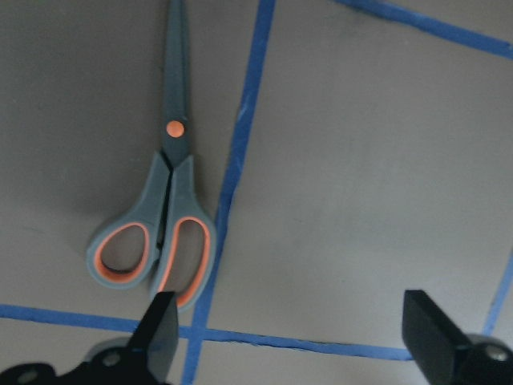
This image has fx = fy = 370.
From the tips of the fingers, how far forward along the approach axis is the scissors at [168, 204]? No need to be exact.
7 centimetres.
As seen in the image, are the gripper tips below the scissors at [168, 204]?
Yes.
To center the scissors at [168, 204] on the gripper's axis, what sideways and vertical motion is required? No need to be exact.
7 centimetres left, 4 centimetres up.
